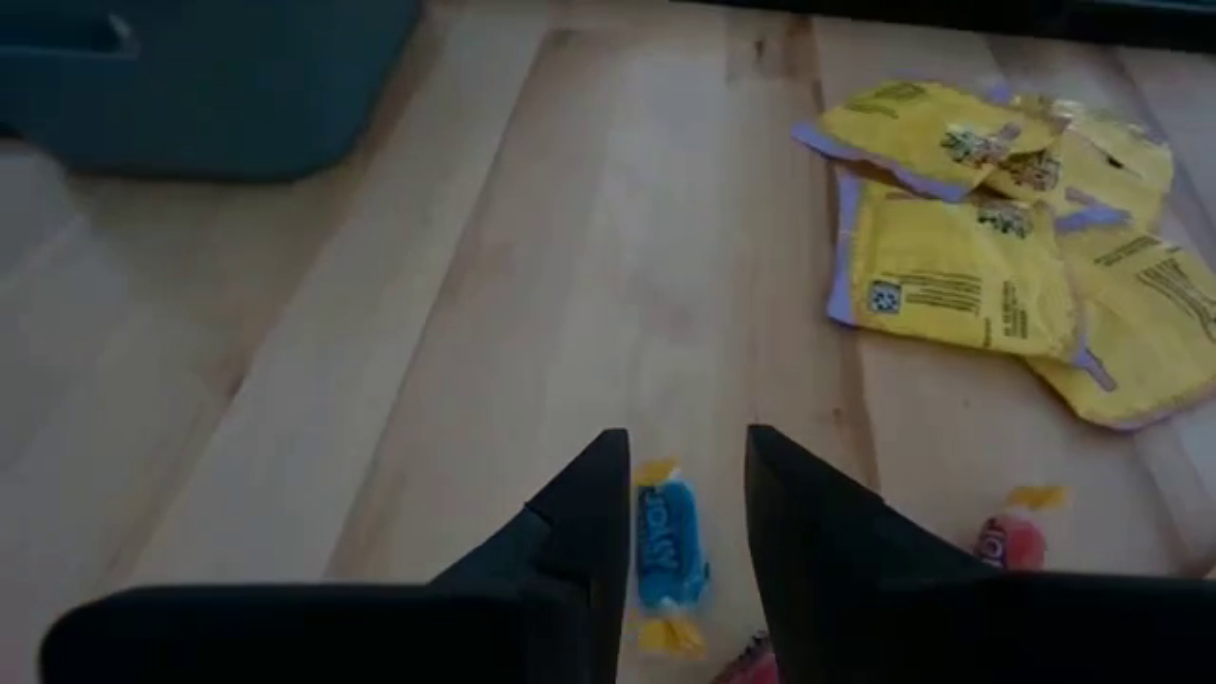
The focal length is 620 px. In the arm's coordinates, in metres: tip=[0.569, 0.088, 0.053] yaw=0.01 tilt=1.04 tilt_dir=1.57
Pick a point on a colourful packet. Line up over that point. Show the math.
Colourful packet: pixel (1146, 284)
Going straight down, the gripper lands at: (653, 547)
Offset right in the picture ≈ 0.168 m
Offset up in the picture ≈ 0.090 m
Picture right, in the arm's axes = (cos(yaw), sin(yaw)) = (cos(0.01), sin(0.01)) = (1.000, 0.010)
Picture up, in the arm's axes = (-sin(yaw), cos(yaw)) = (-0.010, 1.000)
Move = offset right × picture right + offset up × picture up = 0.168 × (1.000, 0.010) + 0.090 × (-0.010, 1.000) = (0.167, 0.092) m
New position = tip + move = (0.569, 0.088) + (0.167, 0.092) = (0.736, 0.180) m
Distance to move = √(0.167² + 0.092²) = 0.191 m
Already lined up (within 0.02 m)? 0.191 ≥ 0.02, so no
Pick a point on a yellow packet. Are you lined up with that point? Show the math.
Yellow packet: pixel (952, 276)
Going straight down, the gripper lands at: (653, 547)
Offset right in the picture ≈ 0.102 m
Offset up in the picture ≈ 0.091 m
Picture right, in the arm's axes = (cos(yaw), sin(yaw)) = (cos(0.01), sin(0.01)) = (1.000, 0.010)
Picture up, in the arm's axes = (-sin(yaw), cos(yaw)) = (-0.010, 1.000)
Move = offset right × picture right + offset up × picture up = 0.102 × (1.000, 0.010) + 0.091 × (-0.010, 1.000) = (0.101, 0.092) m
New position = tip + move = (0.569, 0.088) + (0.101, 0.092) = (0.670, 0.180) m
Distance to move = √(0.101² + 0.092²) = 0.137 m
Lined up (within 0.02 m)? 0.137 ≥ 0.02, so no
